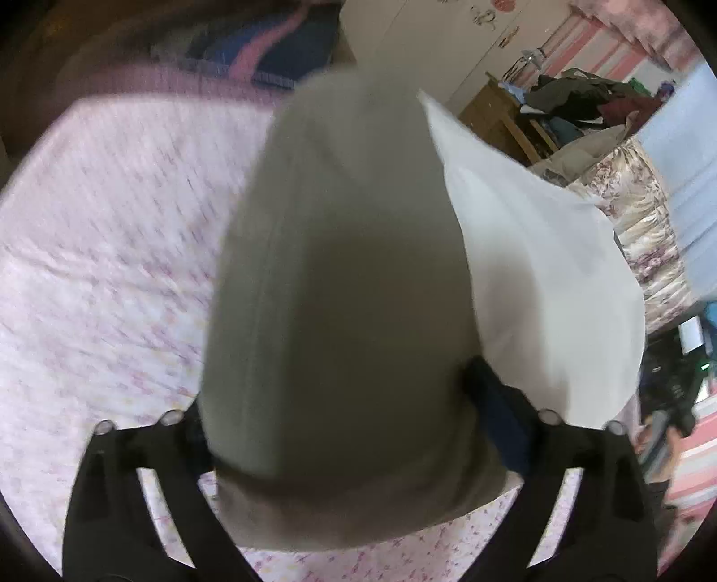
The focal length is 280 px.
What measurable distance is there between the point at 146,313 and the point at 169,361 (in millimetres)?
28

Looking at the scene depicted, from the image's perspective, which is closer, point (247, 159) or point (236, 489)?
point (236, 489)

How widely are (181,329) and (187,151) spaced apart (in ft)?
0.439

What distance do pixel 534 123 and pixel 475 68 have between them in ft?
3.813

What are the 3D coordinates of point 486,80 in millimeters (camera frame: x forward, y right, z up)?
(1726, 1122, 1811)

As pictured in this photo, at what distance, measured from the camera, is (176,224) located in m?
0.135

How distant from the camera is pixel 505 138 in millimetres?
1381

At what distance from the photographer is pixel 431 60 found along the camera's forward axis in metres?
1.636

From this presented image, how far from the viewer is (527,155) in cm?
113.0

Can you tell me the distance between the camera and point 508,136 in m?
1.356

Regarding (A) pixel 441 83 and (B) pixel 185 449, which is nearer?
(B) pixel 185 449

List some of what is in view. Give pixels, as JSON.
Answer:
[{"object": "pink flowered bedsheet", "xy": [103, 251]}]

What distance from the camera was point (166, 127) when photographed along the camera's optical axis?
15.7 centimetres

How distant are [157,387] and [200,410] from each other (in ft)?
0.147

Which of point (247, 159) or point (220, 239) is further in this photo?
point (247, 159)

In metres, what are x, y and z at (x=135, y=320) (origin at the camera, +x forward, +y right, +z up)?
(0.106, -0.113, -0.017)

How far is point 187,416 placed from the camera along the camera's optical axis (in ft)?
0.239

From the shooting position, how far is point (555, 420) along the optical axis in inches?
2.43
